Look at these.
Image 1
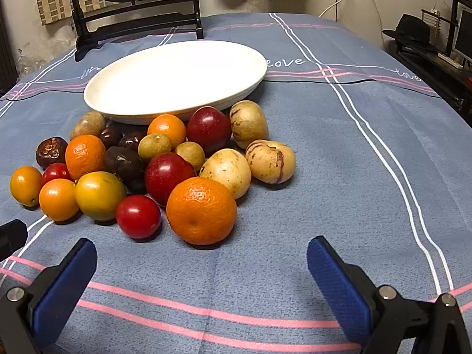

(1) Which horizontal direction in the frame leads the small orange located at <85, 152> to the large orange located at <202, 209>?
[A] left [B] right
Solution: [B]
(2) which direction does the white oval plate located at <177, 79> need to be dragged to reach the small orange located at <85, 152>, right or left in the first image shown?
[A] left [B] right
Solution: [A]
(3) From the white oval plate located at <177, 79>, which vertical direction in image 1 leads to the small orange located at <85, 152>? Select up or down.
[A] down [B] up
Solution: [A]
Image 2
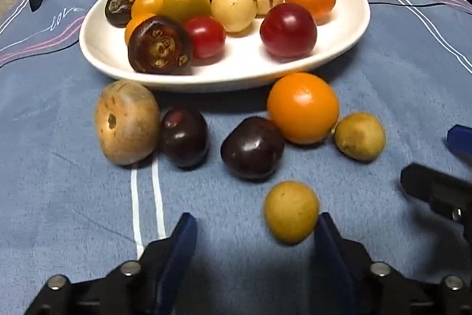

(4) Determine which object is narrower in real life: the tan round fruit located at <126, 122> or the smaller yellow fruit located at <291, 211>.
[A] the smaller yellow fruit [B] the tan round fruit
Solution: [A]
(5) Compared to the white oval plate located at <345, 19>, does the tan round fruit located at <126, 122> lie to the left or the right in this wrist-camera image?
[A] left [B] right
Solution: [A]
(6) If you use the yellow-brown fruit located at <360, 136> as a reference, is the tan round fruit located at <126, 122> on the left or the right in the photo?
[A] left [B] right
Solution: [A]
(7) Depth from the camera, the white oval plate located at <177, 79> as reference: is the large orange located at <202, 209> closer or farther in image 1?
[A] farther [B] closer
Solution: [B]
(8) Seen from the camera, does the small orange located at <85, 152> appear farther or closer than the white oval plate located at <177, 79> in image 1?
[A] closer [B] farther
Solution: [A]
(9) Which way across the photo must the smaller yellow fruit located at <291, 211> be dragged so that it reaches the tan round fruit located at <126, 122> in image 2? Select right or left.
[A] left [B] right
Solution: [A]
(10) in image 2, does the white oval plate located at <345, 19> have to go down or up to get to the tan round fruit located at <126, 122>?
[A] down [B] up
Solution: [A]
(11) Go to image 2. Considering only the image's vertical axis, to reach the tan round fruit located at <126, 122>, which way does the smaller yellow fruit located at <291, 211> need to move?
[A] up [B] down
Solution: [A]
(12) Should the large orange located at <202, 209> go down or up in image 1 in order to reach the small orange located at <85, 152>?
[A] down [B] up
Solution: [B]
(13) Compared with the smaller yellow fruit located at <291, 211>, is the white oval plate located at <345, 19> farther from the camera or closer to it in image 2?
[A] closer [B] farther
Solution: [B]
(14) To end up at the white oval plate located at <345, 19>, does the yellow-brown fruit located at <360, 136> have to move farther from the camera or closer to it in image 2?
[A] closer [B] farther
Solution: [B]
